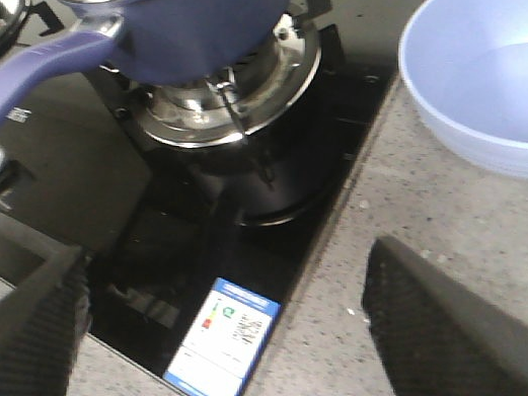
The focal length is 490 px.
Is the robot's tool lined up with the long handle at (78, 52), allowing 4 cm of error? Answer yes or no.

No.

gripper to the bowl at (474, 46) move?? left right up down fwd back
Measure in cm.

Right by 16.8 cm, up by 1.3 cm, forward by 23.8 cm.

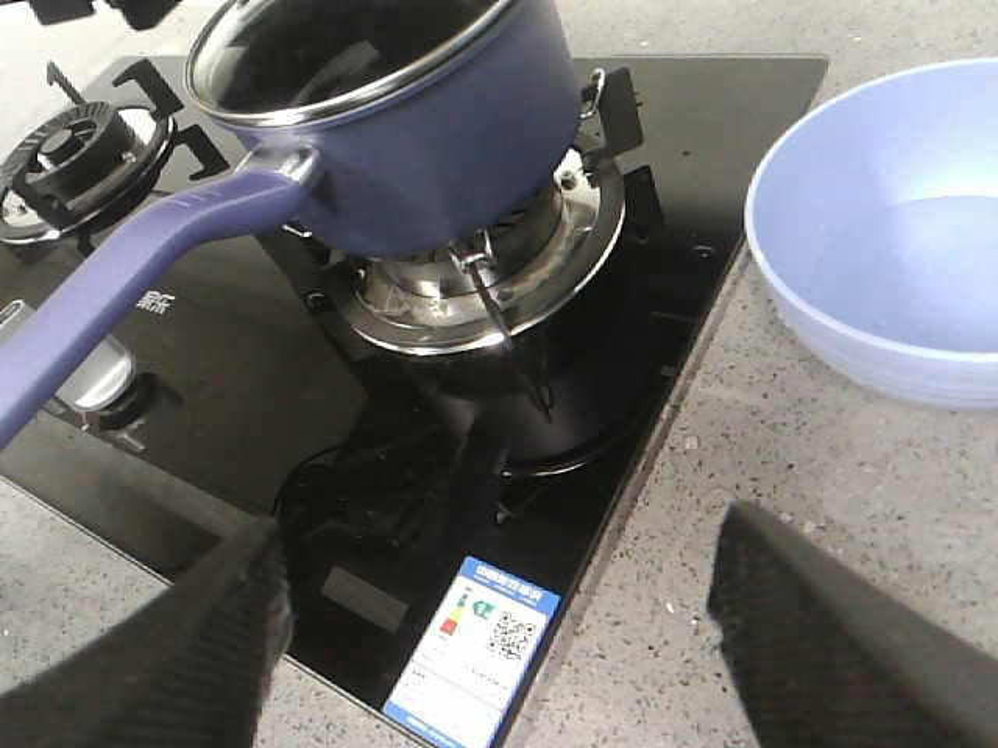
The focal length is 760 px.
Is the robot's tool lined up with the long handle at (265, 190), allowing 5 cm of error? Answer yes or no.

No.

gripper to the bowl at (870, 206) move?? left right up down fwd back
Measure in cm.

Right by 16.5 cm, up by 1.4 cm, forward by 24.2 cm.

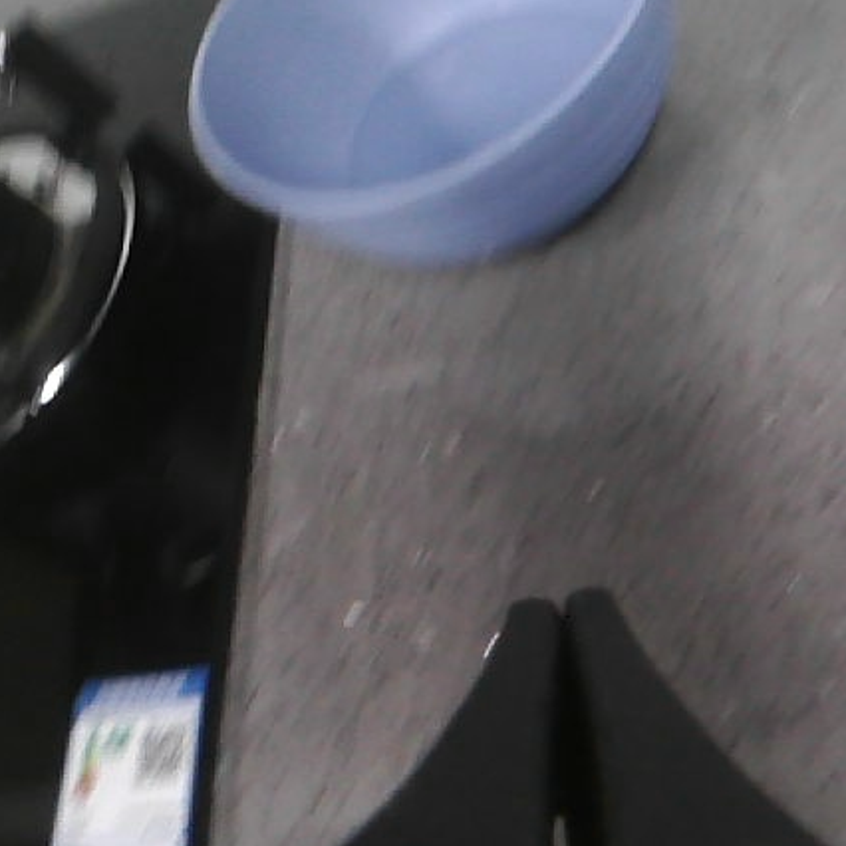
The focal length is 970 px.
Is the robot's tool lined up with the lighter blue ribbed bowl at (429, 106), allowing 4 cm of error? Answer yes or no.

No.

